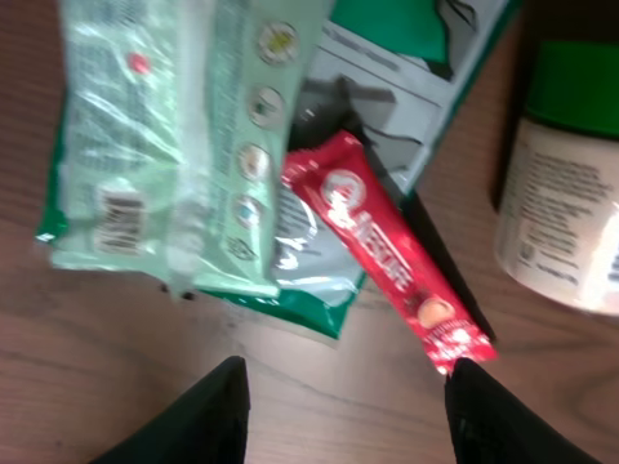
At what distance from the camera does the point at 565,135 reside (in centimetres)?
12.6

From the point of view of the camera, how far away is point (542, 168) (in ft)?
0.444

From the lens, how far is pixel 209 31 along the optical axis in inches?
4.86

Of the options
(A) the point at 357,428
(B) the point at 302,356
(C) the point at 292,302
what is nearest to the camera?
(C) the point at 292,302

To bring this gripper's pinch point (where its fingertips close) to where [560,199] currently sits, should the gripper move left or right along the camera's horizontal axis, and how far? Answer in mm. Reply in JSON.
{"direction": "right", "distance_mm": 75}

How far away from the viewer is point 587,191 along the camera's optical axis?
0.123 meters

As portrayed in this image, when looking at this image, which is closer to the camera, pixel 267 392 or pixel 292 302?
pixel 292 302

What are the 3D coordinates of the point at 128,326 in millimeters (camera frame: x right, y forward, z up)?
(-91, 219, -48)

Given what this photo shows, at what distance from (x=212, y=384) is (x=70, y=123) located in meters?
0.106

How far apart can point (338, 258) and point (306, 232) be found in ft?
0.063

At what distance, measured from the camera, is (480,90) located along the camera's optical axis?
0.526ft

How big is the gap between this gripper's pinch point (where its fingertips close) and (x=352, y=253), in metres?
0.084

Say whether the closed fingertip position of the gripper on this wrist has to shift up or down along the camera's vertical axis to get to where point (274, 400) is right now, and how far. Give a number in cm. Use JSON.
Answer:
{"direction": "down", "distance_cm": 6.2}

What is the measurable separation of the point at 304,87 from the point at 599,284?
0.393 feet

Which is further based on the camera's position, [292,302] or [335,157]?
[292,302]

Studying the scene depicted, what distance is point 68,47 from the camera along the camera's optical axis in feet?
0.425

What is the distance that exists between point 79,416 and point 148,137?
0.630 ft

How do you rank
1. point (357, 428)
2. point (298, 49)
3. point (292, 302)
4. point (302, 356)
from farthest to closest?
point (357, 428) → point (302, 356) → point (292, 302) → point (298, 49)

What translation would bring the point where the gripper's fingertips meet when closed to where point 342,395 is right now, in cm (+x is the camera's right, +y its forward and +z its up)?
(1.2, 14.3, -5.9)

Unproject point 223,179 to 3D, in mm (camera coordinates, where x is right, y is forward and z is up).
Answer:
(-29, 146, 18)

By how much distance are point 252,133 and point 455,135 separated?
0.282 ft

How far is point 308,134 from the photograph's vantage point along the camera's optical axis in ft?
0.508

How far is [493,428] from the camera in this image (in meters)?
0.064

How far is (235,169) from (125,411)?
0.180 meters

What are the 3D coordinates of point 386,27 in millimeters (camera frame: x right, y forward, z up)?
(26, 137, 68)

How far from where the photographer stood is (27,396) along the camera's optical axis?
24.2 centimetres

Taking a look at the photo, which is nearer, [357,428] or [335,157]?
[335,157]
